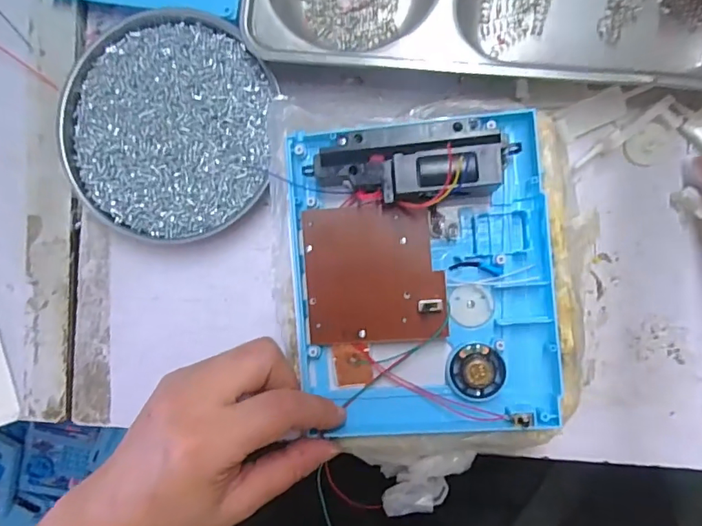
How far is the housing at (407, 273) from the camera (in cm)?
25.7
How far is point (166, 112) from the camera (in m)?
0.289
